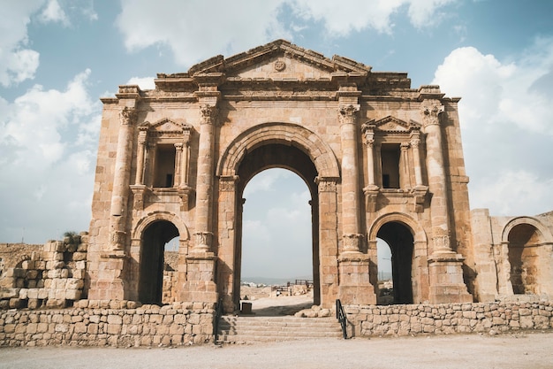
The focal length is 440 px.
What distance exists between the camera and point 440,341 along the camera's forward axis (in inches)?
488

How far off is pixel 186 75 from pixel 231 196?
5.31 m

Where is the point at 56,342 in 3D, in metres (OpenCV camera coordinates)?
(-6.62, 4.74, 13.30)

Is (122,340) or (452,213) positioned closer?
(122,340)

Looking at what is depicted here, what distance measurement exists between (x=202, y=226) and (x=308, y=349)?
20.3 feet

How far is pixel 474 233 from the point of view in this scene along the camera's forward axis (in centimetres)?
1611

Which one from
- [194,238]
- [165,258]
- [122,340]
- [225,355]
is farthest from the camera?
[165,258]

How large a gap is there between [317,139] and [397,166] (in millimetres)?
3754

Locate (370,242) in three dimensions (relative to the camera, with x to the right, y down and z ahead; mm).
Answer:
(3404, 2078, 15961)

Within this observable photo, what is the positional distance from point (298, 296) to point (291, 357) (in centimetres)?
1938

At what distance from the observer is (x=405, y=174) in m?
16.9

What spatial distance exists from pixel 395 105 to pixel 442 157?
107 inches

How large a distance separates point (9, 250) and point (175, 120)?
48.2 feet

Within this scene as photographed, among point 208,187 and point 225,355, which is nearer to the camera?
point 225,355

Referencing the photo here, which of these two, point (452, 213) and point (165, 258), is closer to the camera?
point (452, 213)

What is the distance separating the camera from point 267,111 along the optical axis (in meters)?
17.2

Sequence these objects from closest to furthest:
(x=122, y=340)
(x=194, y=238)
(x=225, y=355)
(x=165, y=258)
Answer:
(x=225, y=355), (x=122, y=340), (x=194, y=238), (x=165, y=258)

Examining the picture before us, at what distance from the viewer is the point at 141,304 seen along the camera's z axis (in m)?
16.0

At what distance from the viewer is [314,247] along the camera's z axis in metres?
19.1

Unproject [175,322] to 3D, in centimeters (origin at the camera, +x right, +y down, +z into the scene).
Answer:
(-301, 410, 1312)

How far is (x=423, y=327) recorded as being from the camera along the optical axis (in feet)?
44.1

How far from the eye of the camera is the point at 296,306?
22078 mm

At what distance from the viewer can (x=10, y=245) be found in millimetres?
24969
